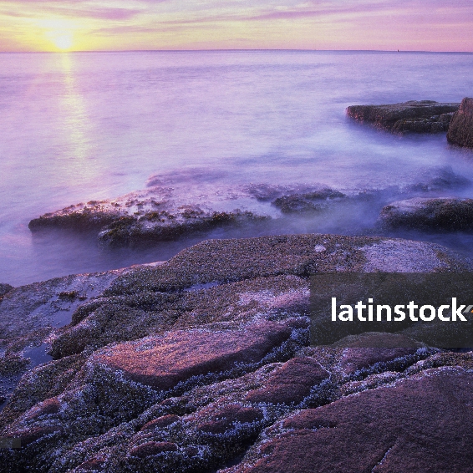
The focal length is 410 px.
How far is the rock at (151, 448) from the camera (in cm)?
222.3
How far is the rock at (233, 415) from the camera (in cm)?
238.7
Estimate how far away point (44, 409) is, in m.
2.691
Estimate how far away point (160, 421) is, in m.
2.410
